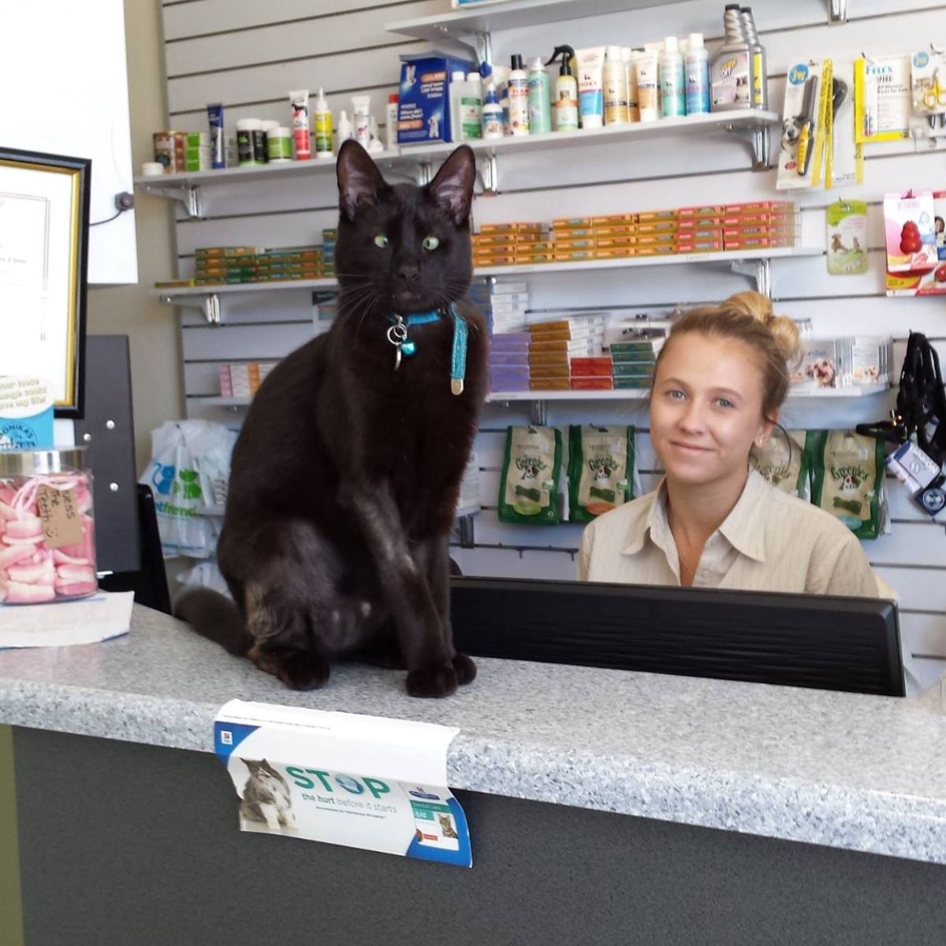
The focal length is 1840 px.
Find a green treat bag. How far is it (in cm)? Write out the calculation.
Location: (847, 478)
Opposite edges: (829, 430), (869, 538)
Apparent size = √((869 − 829)² + (538 − 430)²) = 115 px
True size ≈ 23.5 cm
Depth = focal length × true size / apparent size = 1840 × 23.5 / 115 = 376.0 cm
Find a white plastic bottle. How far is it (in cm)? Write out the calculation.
Location: (672, 80)
Opposite edges: (670, 36), (673, 117)
Apparent size = √((673 − 670)² + (117 − 36)²) = 81 px
True size ≈ 16.6 cm
Depth = focal length × true size / apparent size = 1840 × 16.6 / 81 = 377.1 cm
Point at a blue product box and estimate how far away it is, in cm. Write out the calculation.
Location: (426, 96)
Opposite edges: (415, 143), (436, 49)
Apparent size = √((436 − 415)² + (143 − 49)²) = 96 px
True size ≈ 21.2 cm
Depth = focal length × true size / apparent size = 1840 × 21.2 / 96 = 406.3 cm
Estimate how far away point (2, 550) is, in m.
2.217
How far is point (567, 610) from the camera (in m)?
2.096
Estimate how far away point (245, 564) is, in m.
2.098
